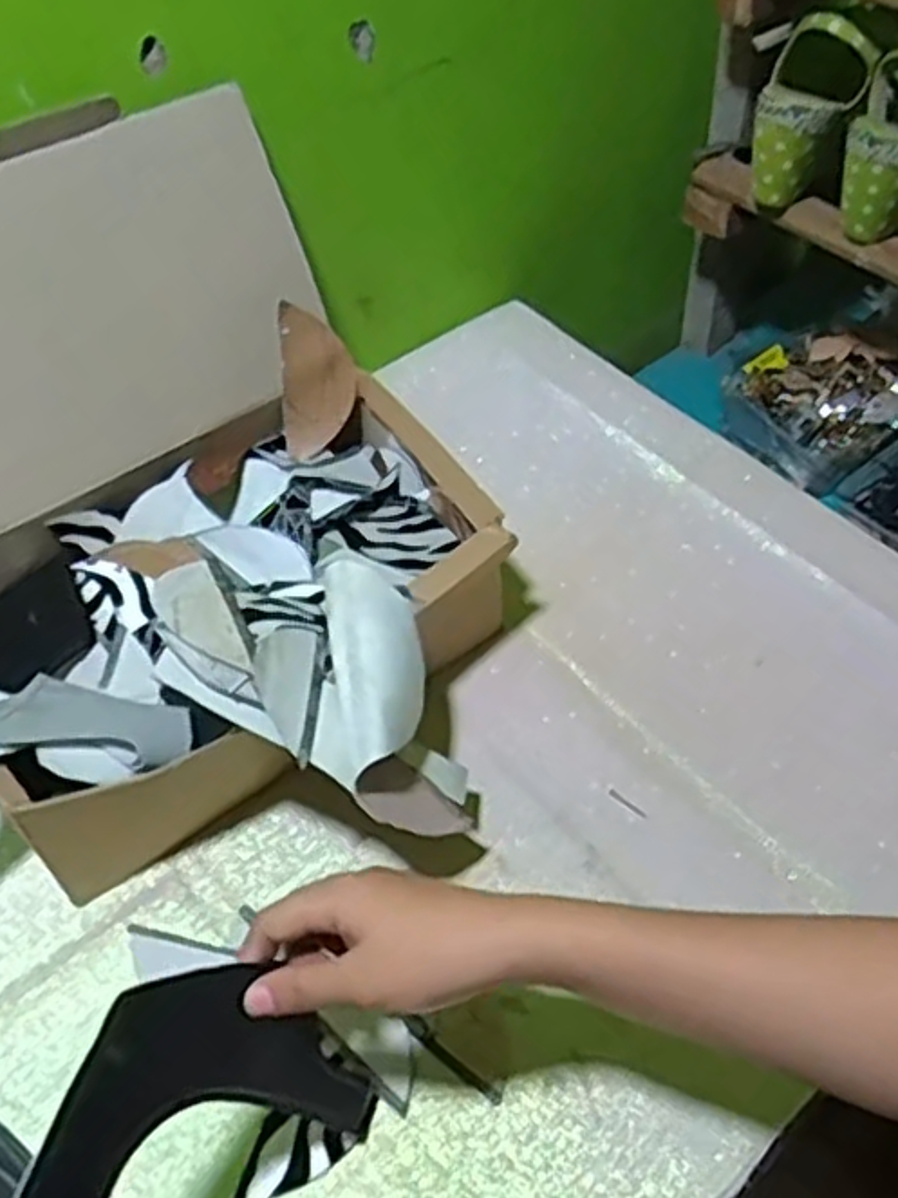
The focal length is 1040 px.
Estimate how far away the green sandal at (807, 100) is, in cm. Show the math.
Edges: (842, 13), (765, 211)
Real size: about 16.8 cm
Size in the image = sqrt((842 - 765)^2 + (211 - 13)^2) = 212 px
Distance = focal length * real size / size in the image = 1040 * 16.8 / 212 = 82.4 cm
